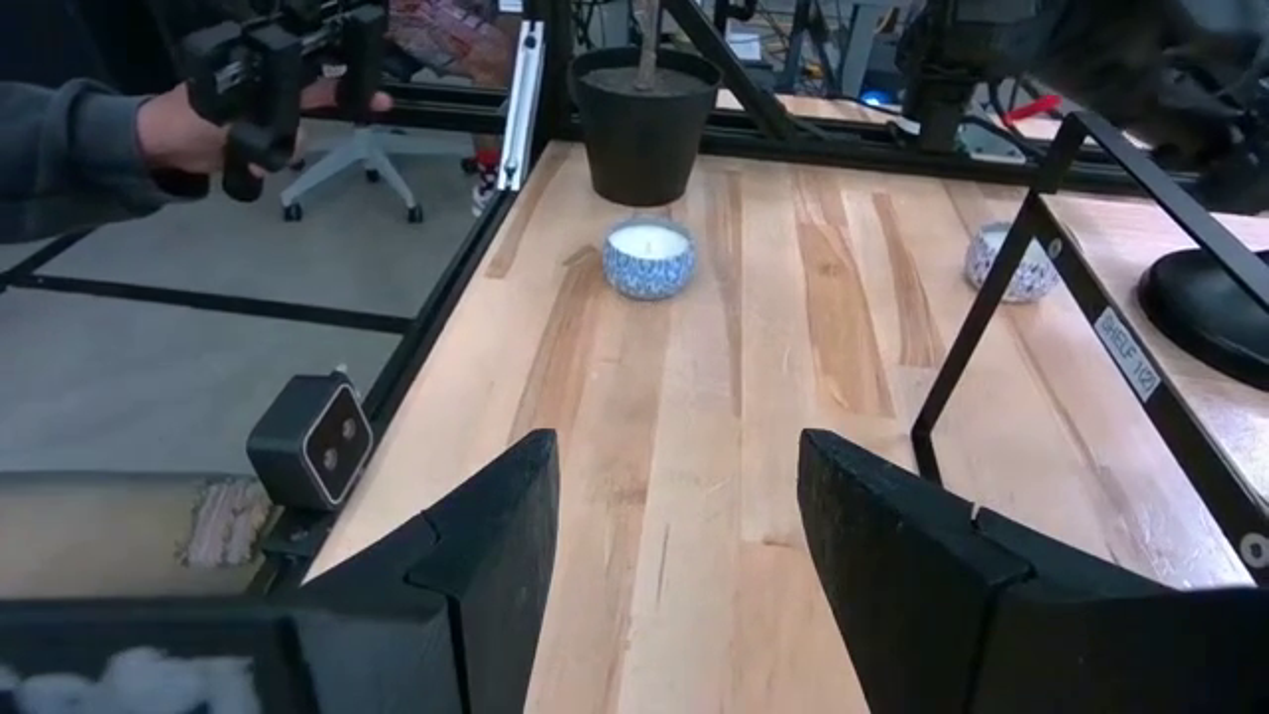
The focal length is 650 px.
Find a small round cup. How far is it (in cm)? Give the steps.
Position in the image: (649, 248)
Edges: (603, 258), (694, 258)
Apparent span = 694 - 603 = 91 px
Physical span ≈ 6.0 cm
Depth = focal length · physical span / apparent span = 650 · 6.0 / 91 = 42.9 cm
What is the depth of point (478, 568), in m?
0.06
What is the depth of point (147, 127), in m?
0.40
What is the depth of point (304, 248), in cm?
186.7
